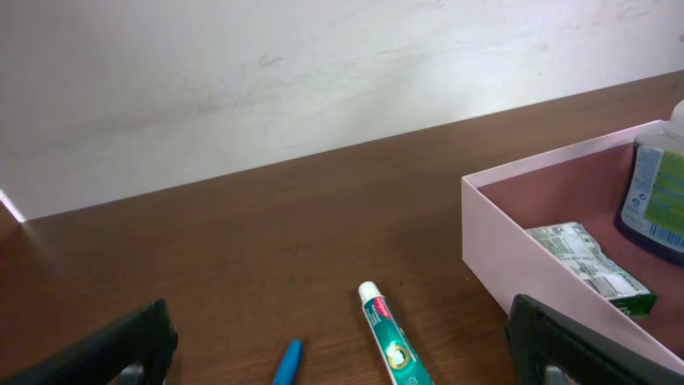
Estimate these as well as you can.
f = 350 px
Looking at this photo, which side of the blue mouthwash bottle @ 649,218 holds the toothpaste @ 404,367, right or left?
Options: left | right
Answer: left
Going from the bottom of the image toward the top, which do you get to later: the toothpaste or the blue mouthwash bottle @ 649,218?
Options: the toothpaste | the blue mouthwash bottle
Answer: the blue mouthwash bottle
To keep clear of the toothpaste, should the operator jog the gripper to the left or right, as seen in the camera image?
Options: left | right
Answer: left
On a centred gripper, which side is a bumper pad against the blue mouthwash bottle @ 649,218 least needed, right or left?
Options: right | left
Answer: left
